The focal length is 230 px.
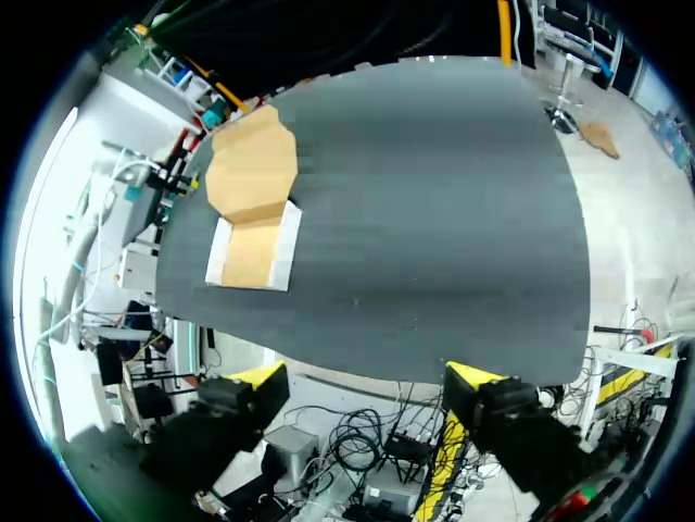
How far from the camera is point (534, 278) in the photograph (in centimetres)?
23.8

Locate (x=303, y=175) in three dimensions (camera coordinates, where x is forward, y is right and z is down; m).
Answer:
(0.396, -0.114, -0.197)

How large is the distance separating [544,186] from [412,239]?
9.34 inches

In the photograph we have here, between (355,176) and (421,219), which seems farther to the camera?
(355,176)

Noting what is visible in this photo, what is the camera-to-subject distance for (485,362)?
0.244 metres

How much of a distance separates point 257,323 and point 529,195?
49.4 cm

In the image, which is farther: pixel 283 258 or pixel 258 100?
pixel 258 100

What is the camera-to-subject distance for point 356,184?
0.351 metres

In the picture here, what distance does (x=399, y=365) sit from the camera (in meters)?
0.282

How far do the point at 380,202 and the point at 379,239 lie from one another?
6.0 centimetres

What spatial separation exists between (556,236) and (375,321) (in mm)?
292

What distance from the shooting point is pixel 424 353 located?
0.898ft

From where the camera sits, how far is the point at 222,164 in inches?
13.82

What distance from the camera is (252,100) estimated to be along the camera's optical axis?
6.064 ft

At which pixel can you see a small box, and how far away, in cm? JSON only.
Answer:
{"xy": [255, 243], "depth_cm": 40.4}

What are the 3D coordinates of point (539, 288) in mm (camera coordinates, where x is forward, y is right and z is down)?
(234, 232, 14)

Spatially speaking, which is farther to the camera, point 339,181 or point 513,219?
point 339,181

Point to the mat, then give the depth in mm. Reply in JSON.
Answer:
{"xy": [456, 207], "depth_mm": 290}

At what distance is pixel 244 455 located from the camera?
1236 mm
